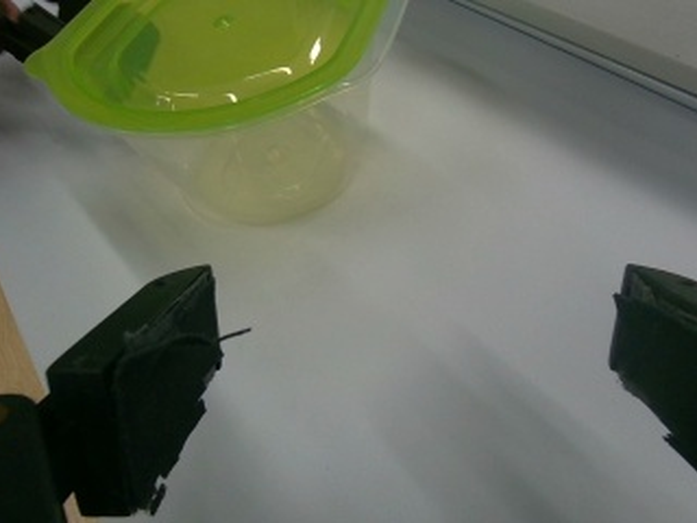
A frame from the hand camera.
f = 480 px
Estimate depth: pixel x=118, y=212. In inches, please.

7.8 inches

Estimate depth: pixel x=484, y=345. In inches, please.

5.7 inches

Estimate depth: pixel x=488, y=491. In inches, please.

4.8 inches

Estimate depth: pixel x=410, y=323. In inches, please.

6.0 inches

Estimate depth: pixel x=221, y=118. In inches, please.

4.9 inches

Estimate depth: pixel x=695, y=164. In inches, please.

6.5 inches

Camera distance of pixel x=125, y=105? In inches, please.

5.7 inches

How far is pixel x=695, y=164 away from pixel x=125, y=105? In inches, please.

7.7 inches

